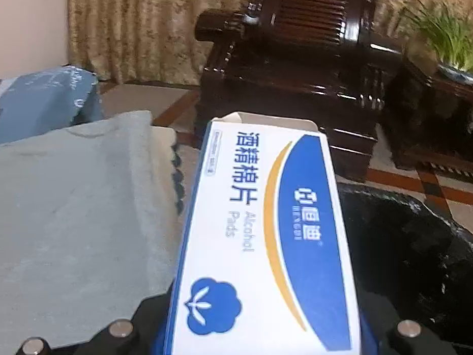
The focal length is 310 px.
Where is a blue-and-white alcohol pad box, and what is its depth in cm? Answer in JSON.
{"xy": [264, 262], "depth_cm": 9.4}
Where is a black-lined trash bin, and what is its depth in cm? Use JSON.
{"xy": [457, 262], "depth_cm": 32.0}
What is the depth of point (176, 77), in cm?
213.0
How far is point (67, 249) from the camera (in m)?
0.287
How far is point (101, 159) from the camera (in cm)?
40.8
